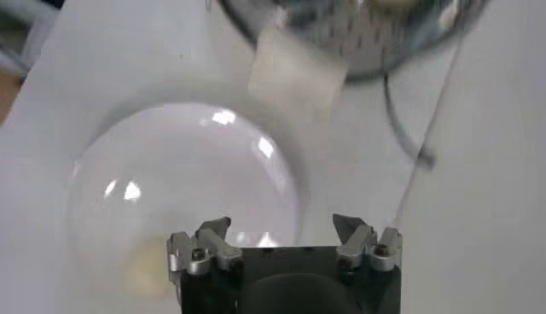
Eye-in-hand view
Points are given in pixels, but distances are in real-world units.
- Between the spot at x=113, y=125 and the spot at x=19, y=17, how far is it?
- approximately 845 millimeters
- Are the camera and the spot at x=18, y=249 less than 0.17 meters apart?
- no
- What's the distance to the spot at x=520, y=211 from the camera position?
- approximately 322 millimeters
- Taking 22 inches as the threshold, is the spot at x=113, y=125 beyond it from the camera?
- no
